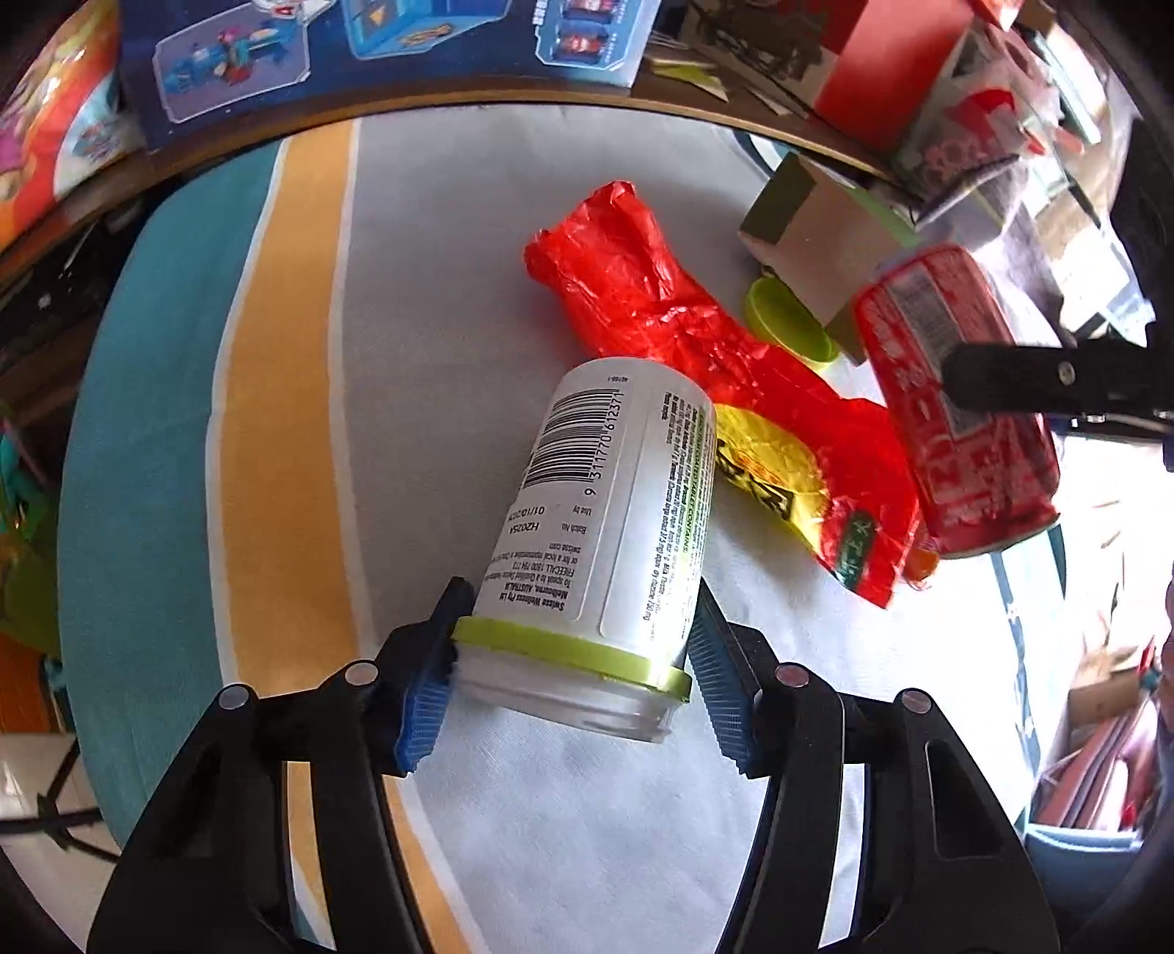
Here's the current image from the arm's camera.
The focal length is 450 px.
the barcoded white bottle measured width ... 45 millimeters
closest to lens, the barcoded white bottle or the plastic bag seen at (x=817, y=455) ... the barcoded white bottle
